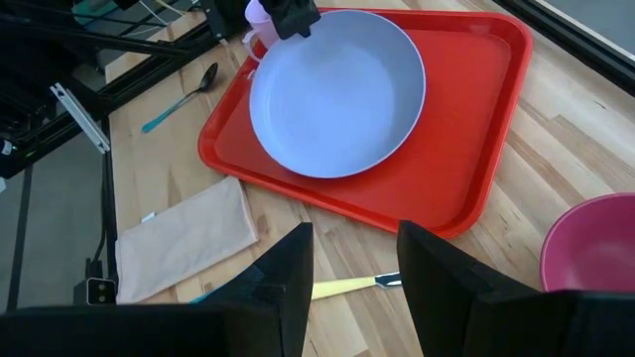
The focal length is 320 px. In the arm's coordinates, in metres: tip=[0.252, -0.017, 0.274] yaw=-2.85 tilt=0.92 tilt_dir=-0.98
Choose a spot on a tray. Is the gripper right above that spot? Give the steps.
Tray: pixel (427, 187)
Going straight down, the gripper lands at: (431, 316)
Gap right in the picture ≈ 0.018 m
Gap up in the picture ≈ 0.148 m
Picture right, in the arm's axes = (cos(yaw), sin(yaw)) = (cos(-2.85), sin(-2.85)) = (-0.958, -0.287)
Picture up, in the arm's axes = (-sin(yaw), cos(yaw)) = (0.287, -0.958)
Move = gap right · picture right + gap up · picture up = 0.018 · (-0.958, -0.287) + 0.148 · (0.287, -0.958) = (0.025, -0.147) m
New position = tip + move = (0.252, -0.017) + (0.025, -0.147) = (0.277, -0.164) m
Distance to move = √(0.025² + (-0.147)²) = 0.149 m
Lined up (within 0.02 m)? 0.149 ≥ 0.02, so no
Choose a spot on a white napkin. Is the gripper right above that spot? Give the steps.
White napkin: pixel (201, 231)
Going straight down, the gripper lands at: (431, 316)
Gap right in the picture ≈ -0.310 m
Gap up in the picture ≈ 0.128 m
Picture right, in the arm's axes = (cos(yaw), sin(yaw)) = (cos(-2.85), sin(-2.85)) = (-0.958, -0.287)
Picture up, in the arm's axes = (-sin(yaw), cos(yaw)) = (0.287, -0.958)
Move = gap right · picture right + gap up · picture up = -0.310 · (-0.958, -0.287) + 0.128 · (0.287, -0.958) = (0.334, -0.034) m
New position = tip + move = (0.252, -0.017) + (0.334, -0.034) = (0.586, -0.051) m
Distance to move = √(0.334² + (-0.034)²) = 0.336 m
Lined up (within 0.02 m)? 0.336 ≥ 0.02, so no
